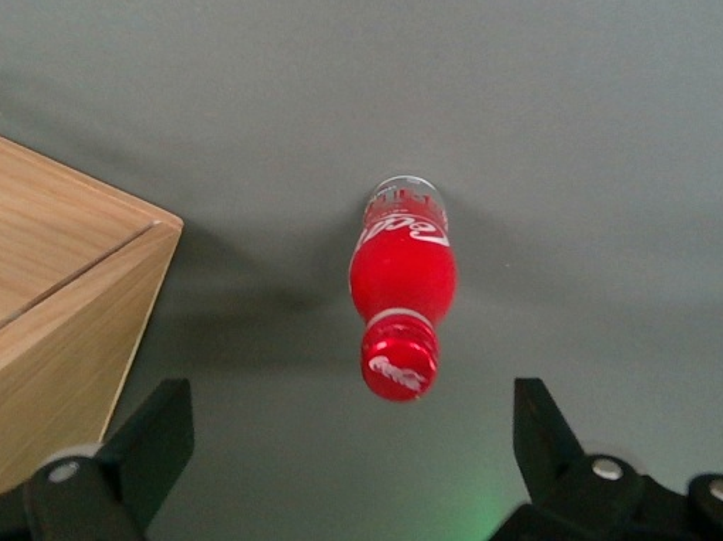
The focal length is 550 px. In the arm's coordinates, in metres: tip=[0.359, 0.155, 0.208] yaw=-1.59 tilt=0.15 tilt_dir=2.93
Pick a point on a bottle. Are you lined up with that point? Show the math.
Bottle: at (403, 279)
Spot straight below the gripper: (365, 263)
Error right in the image ≈ 0.017 m
Error up in the image ≈ -0.002 m
Image right, in the arm's axes = (cos(yaw), sin(yaw)) = (cos(-1.59), sin(-1.59)) = (-0.019, -1.000)
Image up, in the arm's axes = (-sin(yaw), cos(yaw)) = (1.000, -0.019)
Move = error right × image right + error up × image up = 0.017 × (-0.019, -1.000) + (-0.002) × (1.000, -0.019) = (-0.002, -0.017) m
Goal = tip + move = (0.359, 0.155) + (-0.002, -0.017) = (0.357, 0.138) m
Length of the move = √((-0.002)² + (-0.017)²) = 0.017 m
Lined up (within 0.02 m)? 0.017 < 0.02, so yes
